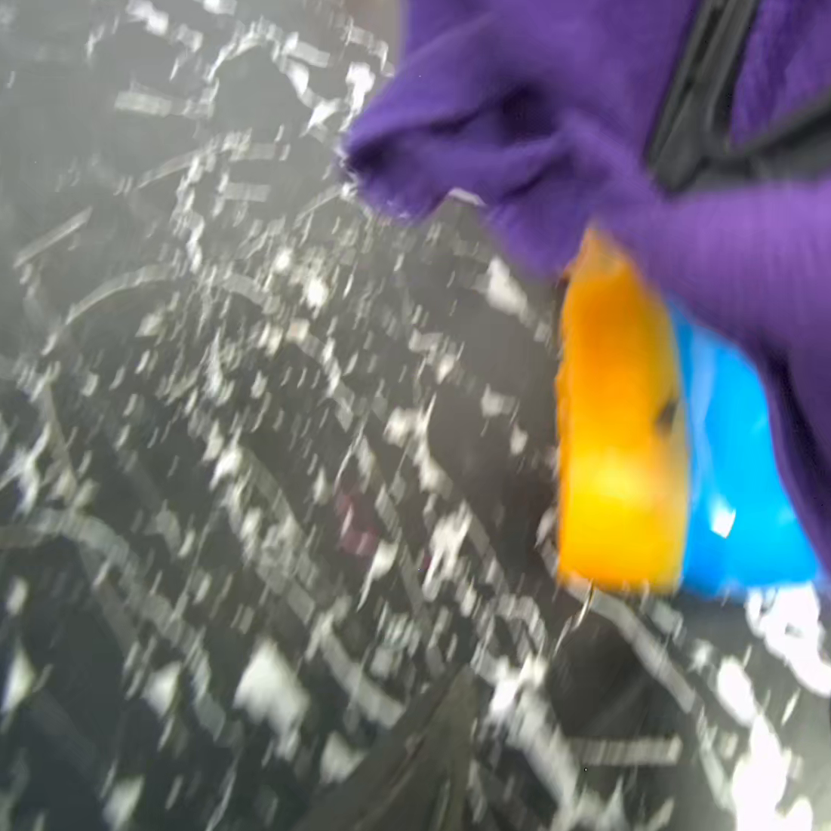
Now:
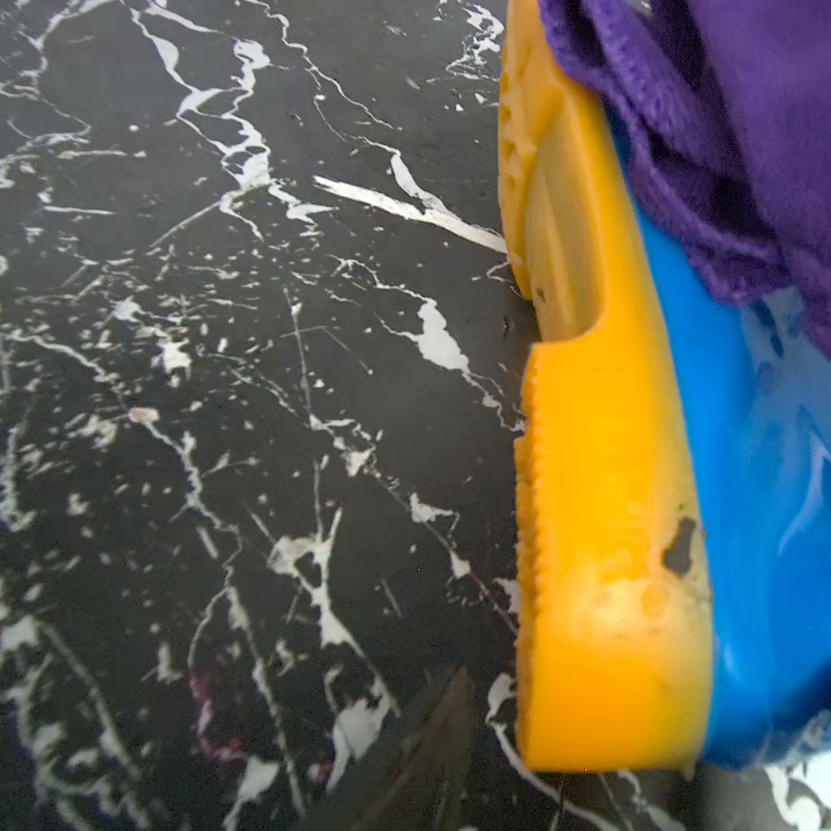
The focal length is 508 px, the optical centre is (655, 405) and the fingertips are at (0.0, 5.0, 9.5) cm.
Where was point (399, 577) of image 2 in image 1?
[477, 441]
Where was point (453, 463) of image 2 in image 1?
[514, 372]
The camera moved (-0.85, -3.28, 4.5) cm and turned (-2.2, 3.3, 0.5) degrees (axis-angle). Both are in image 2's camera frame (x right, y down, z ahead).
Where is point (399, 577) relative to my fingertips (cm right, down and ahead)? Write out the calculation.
In image 1: (477, 441)
Lens distortion: small
Without the rotation = (477, 441) rotated by (2.2, -3.3, -0.5) degrees = (444, 424)
Shift in y = 424 − 577 = -153 px
Pixels from centre = 424 − 405 = 19 px
Depth = (focal length × move down − pixels from centre × move ahead) / shift = (508 × (-3.28) − 19 × 4.5) / (-153) = (-1666.24 − 85.5) / (-153) = -1751.74 / (-153) = 11.4 cm
Right of the camera ≈ -5.7 cm
Down from the camera ≈ 3.6 cm
Offset = (right, down, depth) − fingertips = (-5.7, 3.6, 11.4) − (0.0, 5.0, 9.5) = (-5.7, -1.4, 1.9) cm
Between the fingers? no
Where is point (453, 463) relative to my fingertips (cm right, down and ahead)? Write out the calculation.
In image 1: (514, 372)
Lens distortion: small
Without the rotation = (514, 372) rotated by (2.2, -3.3, -0.5) degrees = (481, 353)
Shift in y = 353 − 463 = -110 px
Pixels from centre = 353 − 405 = -52 px
Depth = (focal length × move down − pixels from centre × move ahead) / shift = (508 × (-3.28) − (-52) × 4.5) / (-110) = (-1666.24 − (-234)) / (-110) = -1432.24 / (-110) = 13.0 cm
Right of the camera = (x − centre x) × depth / focal length = (453 − 655) × 13.0 / 508 = -5.2 cm
Down from the camera = (y − centre y) × depth / focal length = (463 − 405) × 13.0 / 508 = 1.5 cm
Offset = (right, down, depth) − fingertips = (-5.2, 1.5, 13.0) − (0.0, 5.0, 9.5) = (-5.2, -3.5, 3.5) cm
Between the fingers? no
